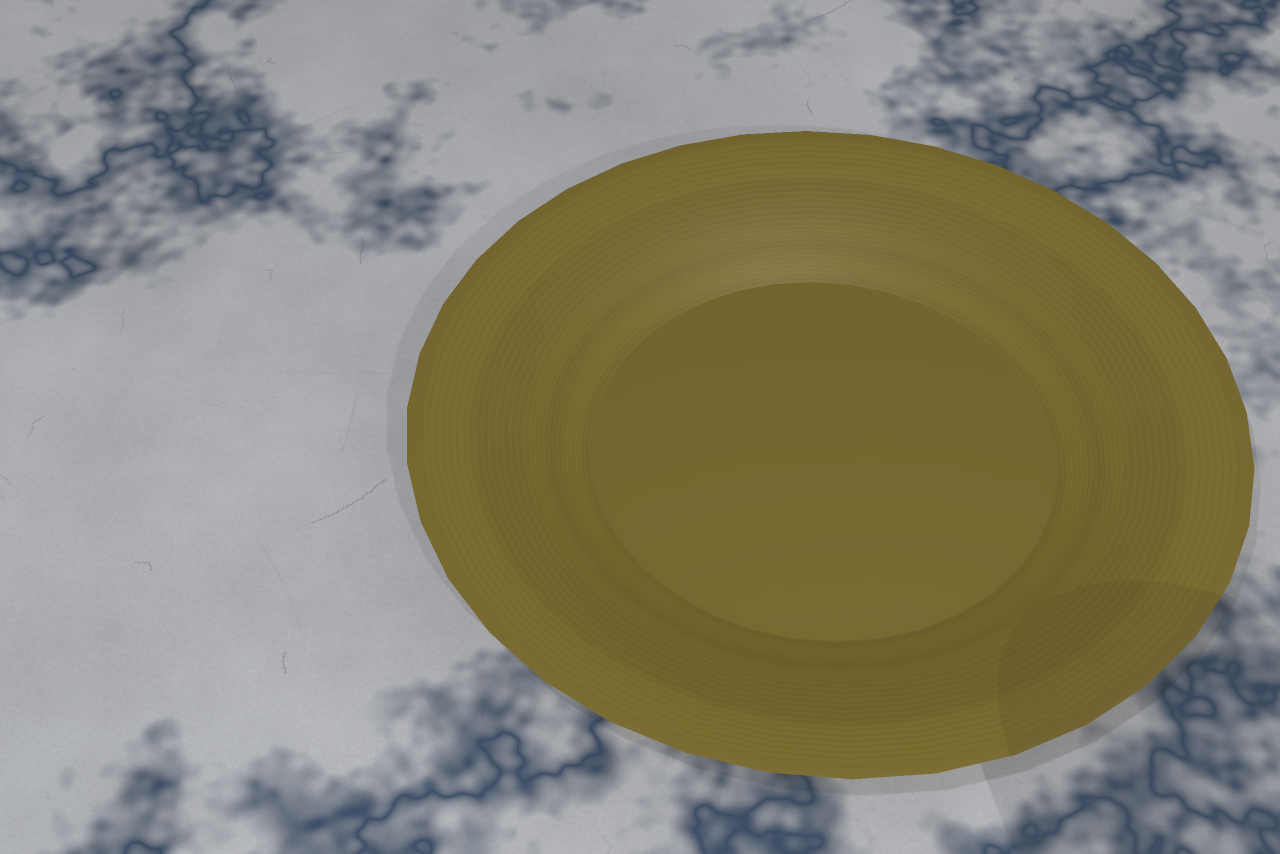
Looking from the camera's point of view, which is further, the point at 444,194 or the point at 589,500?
the point at 444,194

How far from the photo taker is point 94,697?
15.03 inches

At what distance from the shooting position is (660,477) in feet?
1.353

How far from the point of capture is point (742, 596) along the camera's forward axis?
1.287 feet

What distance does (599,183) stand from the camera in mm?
453

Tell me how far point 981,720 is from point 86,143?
0.270 meters

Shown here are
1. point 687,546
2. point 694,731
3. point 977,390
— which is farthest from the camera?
point 977,390

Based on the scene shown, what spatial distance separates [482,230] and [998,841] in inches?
7.65

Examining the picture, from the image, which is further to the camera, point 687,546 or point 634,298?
point 634,298

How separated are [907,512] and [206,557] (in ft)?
0.482

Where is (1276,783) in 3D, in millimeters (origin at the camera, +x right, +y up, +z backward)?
(121, -68, -369)

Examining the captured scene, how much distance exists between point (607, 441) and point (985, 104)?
0.150m

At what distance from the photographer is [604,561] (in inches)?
15.52

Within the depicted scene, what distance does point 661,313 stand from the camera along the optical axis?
442 mm

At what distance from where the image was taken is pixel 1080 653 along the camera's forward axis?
1.221 ft

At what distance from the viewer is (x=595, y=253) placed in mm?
444

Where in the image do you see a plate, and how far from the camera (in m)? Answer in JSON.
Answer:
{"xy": [830, 454], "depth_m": 0.416}

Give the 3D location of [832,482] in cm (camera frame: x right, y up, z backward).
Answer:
(4.1, -1.2, -41.1)
